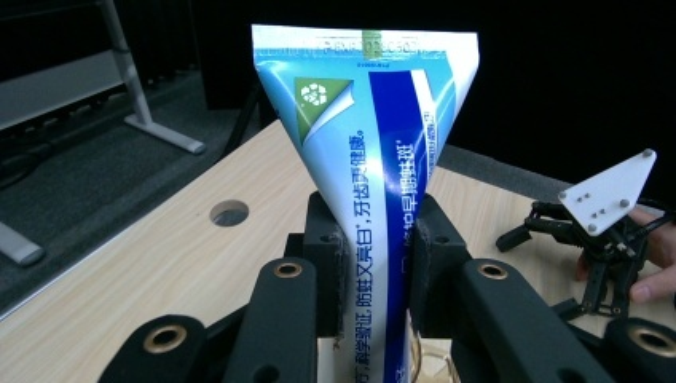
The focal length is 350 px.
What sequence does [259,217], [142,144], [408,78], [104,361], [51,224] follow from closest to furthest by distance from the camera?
1. [408,78]
2. [104,361]
3. [259,217]
4. [51,224]
5. [142,144]

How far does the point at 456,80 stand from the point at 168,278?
377 mm

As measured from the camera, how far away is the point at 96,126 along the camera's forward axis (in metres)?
1.748

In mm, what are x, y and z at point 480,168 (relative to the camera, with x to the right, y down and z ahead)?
(664, -109, 1610)

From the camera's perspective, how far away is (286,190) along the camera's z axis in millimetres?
491

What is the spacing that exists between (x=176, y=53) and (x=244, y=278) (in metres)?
2.306

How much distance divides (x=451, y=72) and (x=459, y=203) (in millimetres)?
440

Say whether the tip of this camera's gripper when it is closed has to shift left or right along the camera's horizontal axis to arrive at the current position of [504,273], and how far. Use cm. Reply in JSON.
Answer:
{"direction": "right", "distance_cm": 2.5}

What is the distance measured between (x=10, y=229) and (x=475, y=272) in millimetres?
1618

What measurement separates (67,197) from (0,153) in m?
0.485

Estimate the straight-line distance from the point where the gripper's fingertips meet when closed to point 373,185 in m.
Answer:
0.032

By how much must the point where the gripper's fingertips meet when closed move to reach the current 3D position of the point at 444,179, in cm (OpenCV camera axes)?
(15.5, -2.7, 42.5)

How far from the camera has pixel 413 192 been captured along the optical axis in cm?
8.4

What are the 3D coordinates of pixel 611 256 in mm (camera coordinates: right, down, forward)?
(269, 63, 337)

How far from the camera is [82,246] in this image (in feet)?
3.941

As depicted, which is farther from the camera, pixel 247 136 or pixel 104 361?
pixel 247 136

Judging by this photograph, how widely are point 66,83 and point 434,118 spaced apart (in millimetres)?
1832

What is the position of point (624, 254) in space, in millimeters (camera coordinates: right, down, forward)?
(273, 60, 328)

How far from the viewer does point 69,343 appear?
1.028 ft

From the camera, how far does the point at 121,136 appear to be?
170.1 centimetres

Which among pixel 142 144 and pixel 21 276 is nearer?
pixel 21 276

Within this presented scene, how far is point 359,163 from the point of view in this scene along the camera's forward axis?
0.269 ft

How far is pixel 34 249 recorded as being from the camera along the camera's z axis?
112.2 centimetres

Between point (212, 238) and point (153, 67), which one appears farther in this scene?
point (153, 67)

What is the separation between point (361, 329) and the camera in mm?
88

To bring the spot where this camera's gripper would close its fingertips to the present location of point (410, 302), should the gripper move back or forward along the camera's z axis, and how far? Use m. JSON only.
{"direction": "back", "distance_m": 0.026}

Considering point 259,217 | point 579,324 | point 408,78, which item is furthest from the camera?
point 259,217
